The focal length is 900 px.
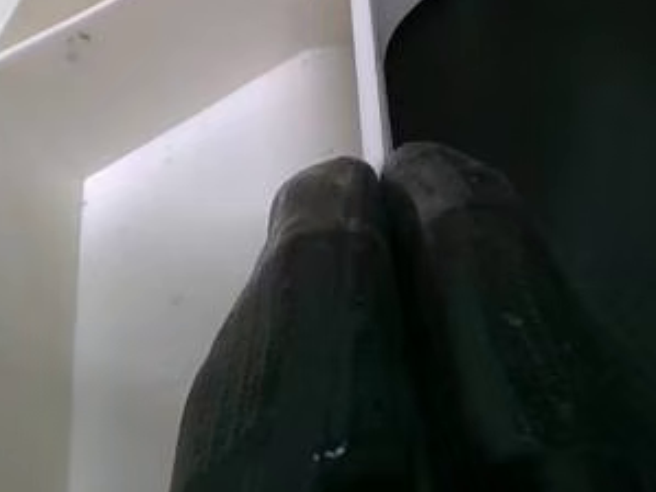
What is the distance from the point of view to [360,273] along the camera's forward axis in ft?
0.230

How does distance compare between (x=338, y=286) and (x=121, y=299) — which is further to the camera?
(x=121, y=299)

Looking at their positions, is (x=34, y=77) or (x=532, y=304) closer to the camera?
(x=532, y=304)

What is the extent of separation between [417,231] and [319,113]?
6.8 centimetres

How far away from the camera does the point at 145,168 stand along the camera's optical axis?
14.7 centimetres

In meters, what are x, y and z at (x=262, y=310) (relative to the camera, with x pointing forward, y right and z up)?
(0.069, -0.005, -0.005)

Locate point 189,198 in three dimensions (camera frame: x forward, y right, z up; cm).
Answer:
(14.4, -2.2, 0.8)

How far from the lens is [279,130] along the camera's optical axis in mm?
143

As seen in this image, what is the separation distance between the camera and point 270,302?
6.9cm

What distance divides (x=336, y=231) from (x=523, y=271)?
0.59 inches

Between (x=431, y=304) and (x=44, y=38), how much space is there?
0.082 meters

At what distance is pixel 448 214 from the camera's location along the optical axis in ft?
0.246

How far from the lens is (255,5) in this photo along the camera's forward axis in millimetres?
135

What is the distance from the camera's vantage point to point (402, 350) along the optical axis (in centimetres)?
6.9

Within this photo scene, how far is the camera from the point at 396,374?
0.214 ft

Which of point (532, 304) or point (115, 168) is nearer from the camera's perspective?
point (532, 304)

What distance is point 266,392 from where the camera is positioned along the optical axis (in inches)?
2.47

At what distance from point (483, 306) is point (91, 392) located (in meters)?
0.086

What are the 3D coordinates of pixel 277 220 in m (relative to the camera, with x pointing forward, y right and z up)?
(0.081, -0.004, 0.002)

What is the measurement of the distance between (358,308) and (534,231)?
0.061 ft
